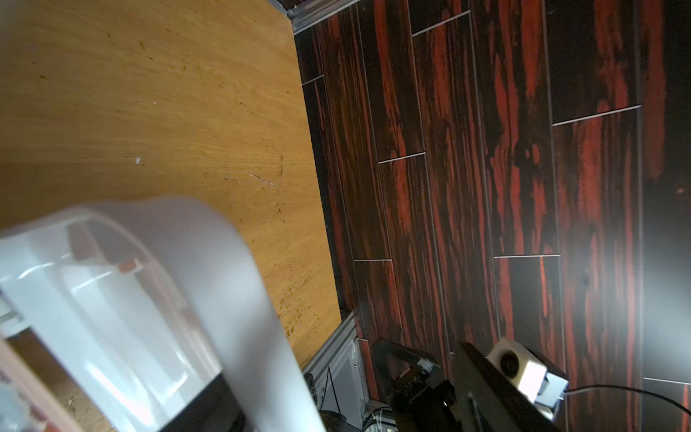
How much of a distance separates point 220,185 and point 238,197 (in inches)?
1.31

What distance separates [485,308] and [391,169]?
35.7cm

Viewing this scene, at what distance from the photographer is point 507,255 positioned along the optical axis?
49.6 cm

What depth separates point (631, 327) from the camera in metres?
0.433

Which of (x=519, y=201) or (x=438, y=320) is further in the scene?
(x=438, y=320)

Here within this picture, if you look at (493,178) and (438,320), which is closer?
(493,178)

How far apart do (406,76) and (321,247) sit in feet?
1.339

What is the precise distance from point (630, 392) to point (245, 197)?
0.777m

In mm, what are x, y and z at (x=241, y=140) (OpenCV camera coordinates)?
(-189, -123, 408)

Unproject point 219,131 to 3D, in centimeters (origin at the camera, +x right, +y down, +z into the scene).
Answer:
(-20.8, -12.7, 37.4)

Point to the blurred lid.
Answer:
[150,298]

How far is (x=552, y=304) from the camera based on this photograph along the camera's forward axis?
478 millimetres

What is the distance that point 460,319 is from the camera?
0.561 m

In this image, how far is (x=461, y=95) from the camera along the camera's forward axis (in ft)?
1.580

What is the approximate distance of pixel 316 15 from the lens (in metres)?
0.552

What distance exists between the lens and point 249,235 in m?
0.409

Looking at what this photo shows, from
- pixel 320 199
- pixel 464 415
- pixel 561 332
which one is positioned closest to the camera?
pixel 464 415

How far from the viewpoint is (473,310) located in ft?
1.790
